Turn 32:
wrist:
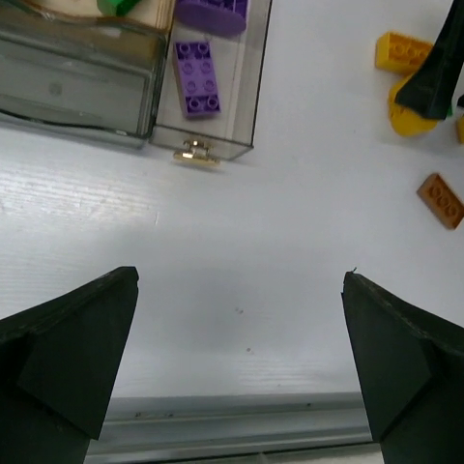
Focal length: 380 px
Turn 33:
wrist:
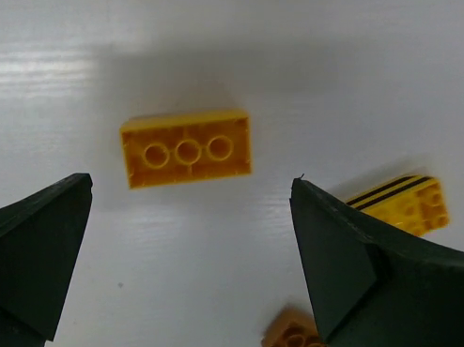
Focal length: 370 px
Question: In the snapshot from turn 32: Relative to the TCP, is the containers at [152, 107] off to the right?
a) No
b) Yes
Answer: a) No

